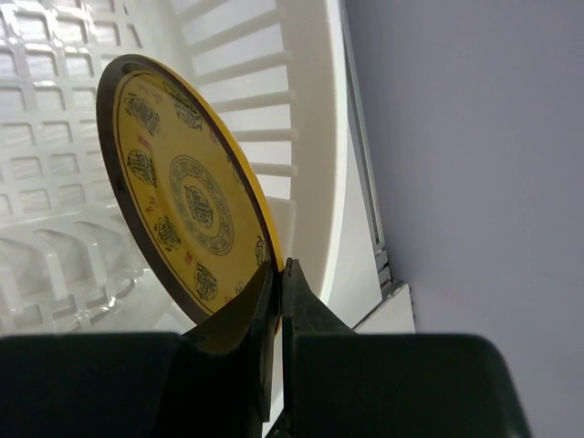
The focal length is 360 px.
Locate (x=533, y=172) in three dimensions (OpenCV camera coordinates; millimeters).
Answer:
(245, -50, 366)

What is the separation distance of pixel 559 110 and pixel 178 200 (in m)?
0.345

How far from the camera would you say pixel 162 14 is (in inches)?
10.57

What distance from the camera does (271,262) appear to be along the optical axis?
0.135 m

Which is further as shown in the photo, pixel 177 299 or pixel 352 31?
pixel 352 31

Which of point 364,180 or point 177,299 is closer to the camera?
point 177,299

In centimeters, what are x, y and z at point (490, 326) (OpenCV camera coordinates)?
(27.3, 14.5, 49.7)

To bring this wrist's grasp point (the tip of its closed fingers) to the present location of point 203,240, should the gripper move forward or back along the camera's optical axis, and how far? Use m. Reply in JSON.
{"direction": "forward", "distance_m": 0.036}

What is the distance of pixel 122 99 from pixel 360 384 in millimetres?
184

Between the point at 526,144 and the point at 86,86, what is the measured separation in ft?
1.297

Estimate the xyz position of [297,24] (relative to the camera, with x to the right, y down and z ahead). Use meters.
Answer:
(0.003, -0.120, 0.218)

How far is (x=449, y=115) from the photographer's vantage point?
1.319ft

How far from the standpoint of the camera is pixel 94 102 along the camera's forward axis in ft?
0.847

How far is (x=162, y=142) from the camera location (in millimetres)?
175

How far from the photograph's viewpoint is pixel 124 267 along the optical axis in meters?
0.286

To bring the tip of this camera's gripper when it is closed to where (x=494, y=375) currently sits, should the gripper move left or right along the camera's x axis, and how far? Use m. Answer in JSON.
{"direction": "right", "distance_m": 0.023}

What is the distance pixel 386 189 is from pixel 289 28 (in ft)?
1.087

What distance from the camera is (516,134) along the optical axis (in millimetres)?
361

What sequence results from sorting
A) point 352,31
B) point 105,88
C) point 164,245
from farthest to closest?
1. point 352,31
2. point 164,245
3. point 105,88

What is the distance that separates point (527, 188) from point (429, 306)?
255 mm

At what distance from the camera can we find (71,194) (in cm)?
25.8

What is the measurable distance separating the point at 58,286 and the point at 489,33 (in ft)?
1.405

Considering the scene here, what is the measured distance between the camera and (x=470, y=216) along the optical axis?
442 mm

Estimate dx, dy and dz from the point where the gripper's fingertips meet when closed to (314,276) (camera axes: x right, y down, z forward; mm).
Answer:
(18, 15, 77)

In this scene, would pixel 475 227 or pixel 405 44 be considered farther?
pixel 475 227

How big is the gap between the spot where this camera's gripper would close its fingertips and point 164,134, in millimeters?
85

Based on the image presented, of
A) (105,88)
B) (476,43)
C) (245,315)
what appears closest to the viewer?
(245,315)
